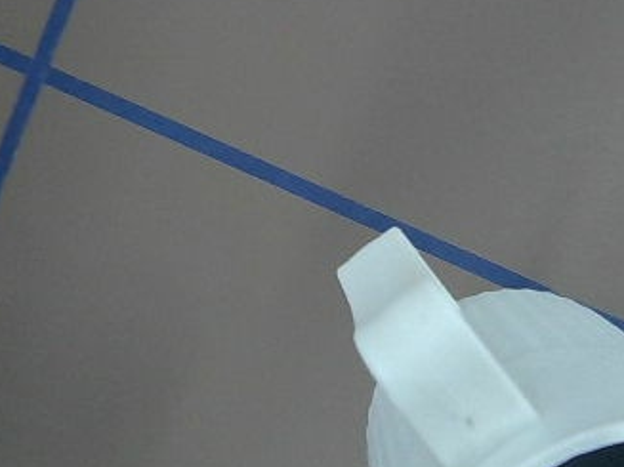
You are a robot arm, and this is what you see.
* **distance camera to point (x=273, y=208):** 0.481m
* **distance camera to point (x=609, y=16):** 0.453m
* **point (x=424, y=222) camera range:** 0.479m
